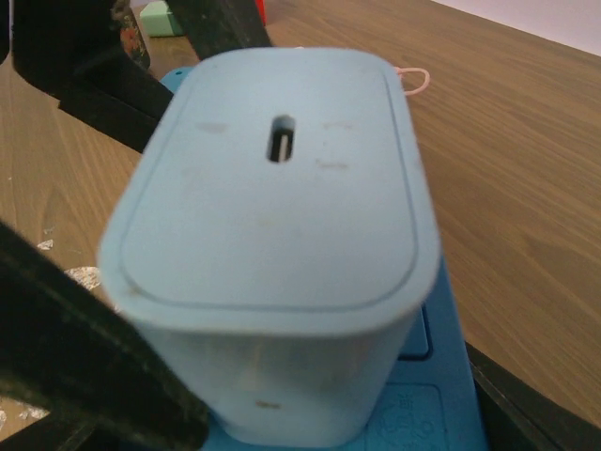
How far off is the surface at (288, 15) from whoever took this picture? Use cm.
42.5 centimetres
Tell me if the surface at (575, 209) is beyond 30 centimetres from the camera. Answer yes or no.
no
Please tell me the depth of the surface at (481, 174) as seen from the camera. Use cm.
22.7 centimetres
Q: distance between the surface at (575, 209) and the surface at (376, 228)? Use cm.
22.4 centimetres
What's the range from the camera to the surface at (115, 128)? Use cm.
8.8 centimetres
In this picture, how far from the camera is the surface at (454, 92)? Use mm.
293 millimetres
